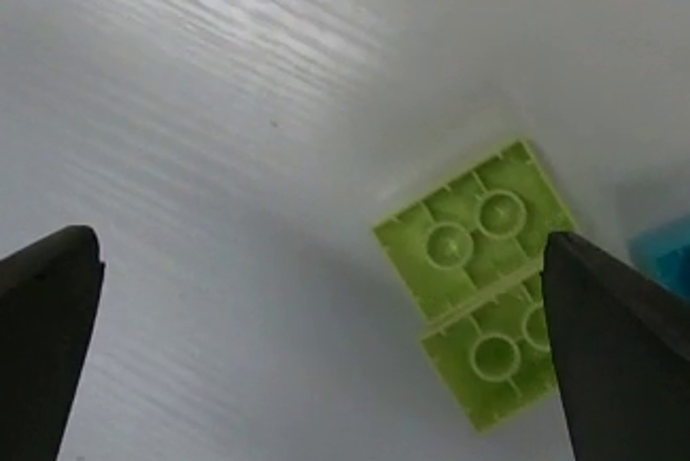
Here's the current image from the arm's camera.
Does the lime green brick near 489,351 need to be pushed right or left to be horizontally centred in the photo?
1. left
2. right
-> 1
Does a forward translation of 3 centimeters leave the gripper's fingertips short of the point level with the lime green brick near 489,351?
1. Yes
2. No
-> 2
